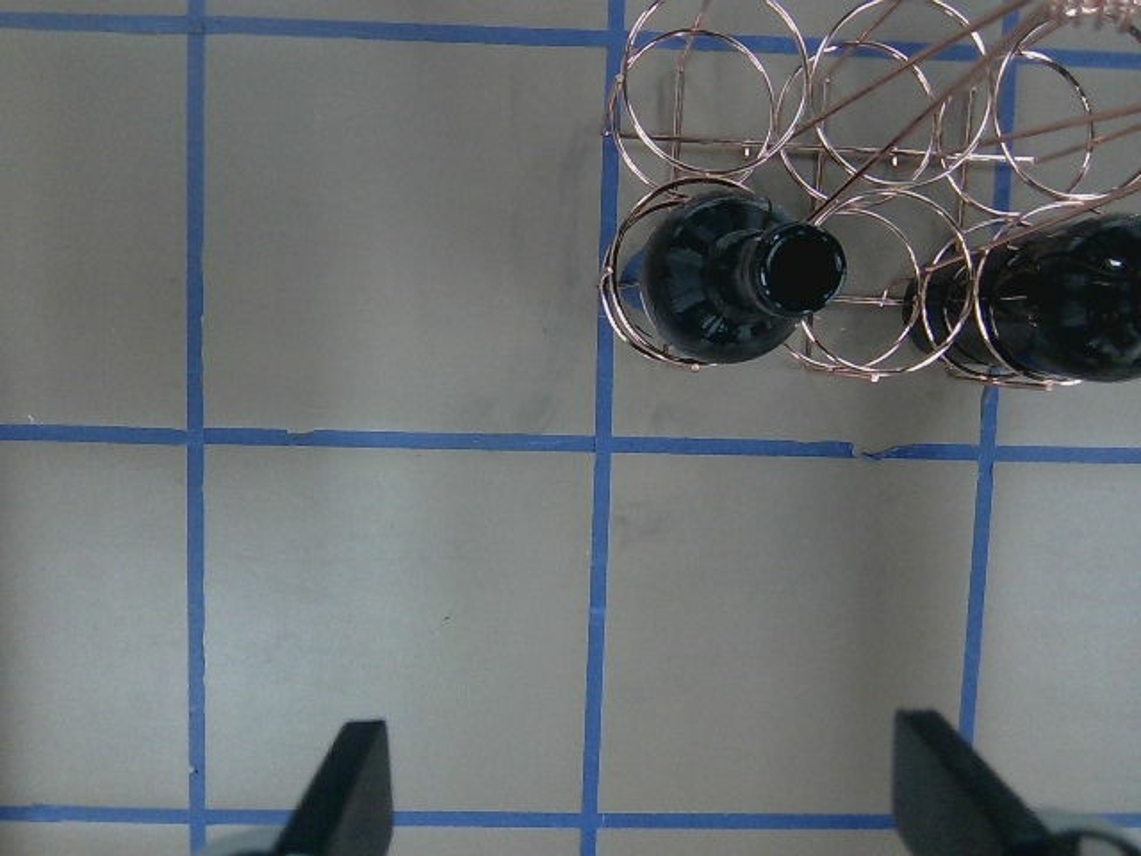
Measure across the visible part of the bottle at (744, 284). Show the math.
True size ≈ 6.9 cm
Endpoints: (679, 206), (787, 334)
Size in pixels = √((787 − 679)² + (334 − 206)²) = 167 px
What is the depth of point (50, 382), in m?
0.49
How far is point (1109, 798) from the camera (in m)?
0.53
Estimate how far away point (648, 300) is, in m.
0.34
